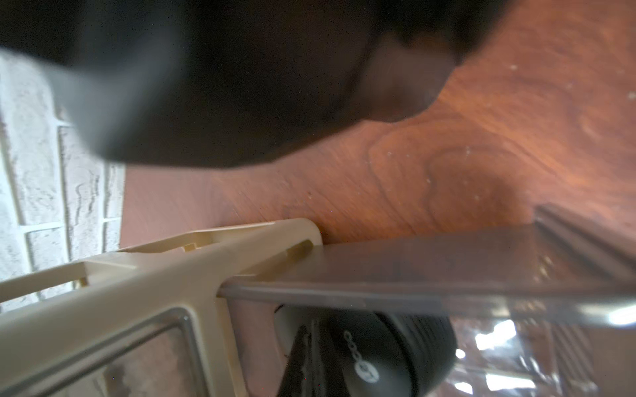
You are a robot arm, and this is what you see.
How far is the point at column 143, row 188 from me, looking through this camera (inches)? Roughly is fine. 13 in
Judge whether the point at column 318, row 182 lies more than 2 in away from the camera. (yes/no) yes
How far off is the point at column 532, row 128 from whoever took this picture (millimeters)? 87 mm
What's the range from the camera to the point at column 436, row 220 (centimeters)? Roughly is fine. 11 cm
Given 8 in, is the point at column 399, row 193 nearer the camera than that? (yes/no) yes
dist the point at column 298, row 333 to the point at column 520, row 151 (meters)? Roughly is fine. 0.11 m
